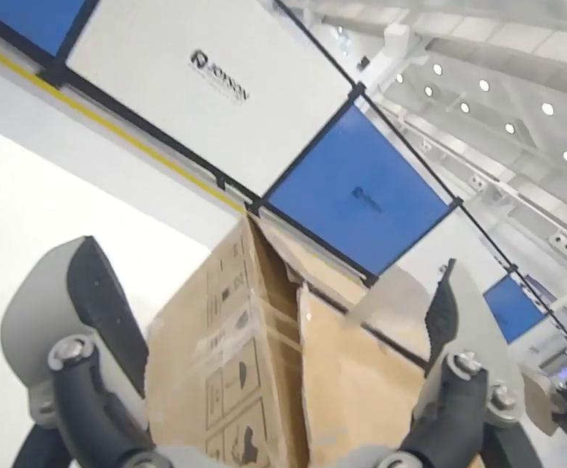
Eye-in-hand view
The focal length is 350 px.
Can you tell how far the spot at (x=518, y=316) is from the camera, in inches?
168.8 inches
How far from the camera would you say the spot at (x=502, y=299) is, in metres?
4.011 metres
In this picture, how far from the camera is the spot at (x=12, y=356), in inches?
3.4 inches
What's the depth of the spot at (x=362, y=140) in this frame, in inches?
99.7 inches
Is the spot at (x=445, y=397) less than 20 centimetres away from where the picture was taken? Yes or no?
yes
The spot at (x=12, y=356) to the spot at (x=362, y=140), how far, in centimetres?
262.3 centimetres
